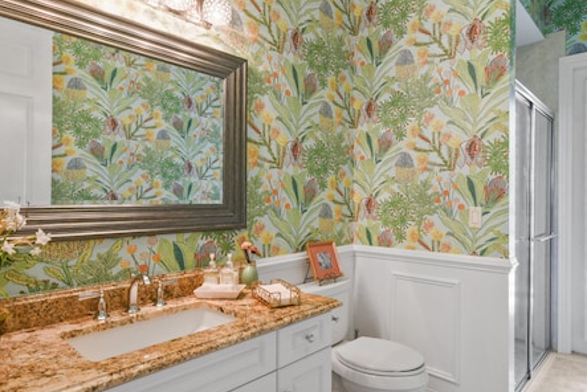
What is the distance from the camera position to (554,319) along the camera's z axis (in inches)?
119

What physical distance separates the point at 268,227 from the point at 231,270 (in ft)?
1.48

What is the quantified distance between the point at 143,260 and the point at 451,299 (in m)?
1.67

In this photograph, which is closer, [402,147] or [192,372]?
[192,372]

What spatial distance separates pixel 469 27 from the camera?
2134 millimetres

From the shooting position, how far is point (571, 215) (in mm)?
2929

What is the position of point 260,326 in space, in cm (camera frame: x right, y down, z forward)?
(-11, 46, 135)

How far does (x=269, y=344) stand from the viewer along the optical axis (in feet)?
4.59

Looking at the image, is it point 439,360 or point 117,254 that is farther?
point 439,360

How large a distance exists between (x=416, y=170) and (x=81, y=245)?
180 cm

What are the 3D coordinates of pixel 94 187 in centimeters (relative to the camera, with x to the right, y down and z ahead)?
(-74, -3, 155)

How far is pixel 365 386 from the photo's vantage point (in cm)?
182

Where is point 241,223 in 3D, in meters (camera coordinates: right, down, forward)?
(-0.25, 0.14, 1.97)

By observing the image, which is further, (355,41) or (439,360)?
(355,41)

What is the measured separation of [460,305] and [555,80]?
2224mm

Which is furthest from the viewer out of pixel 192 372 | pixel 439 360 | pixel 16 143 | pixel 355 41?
pixel 355 41

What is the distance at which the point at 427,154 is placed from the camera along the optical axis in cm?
231

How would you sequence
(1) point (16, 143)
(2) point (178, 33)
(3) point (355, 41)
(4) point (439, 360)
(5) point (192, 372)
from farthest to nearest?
(3) point (355, 41) > (4) point (439, 360) > (2) point (178, 33) > (1) point (16, 143) > (5) point (192, 372)

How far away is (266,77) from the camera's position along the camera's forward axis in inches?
83.6

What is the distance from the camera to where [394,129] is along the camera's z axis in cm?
248

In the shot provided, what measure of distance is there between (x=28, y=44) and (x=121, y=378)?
1.15 m

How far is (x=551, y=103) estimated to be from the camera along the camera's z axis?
3076 millimetres

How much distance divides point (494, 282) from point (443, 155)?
0.78 metres
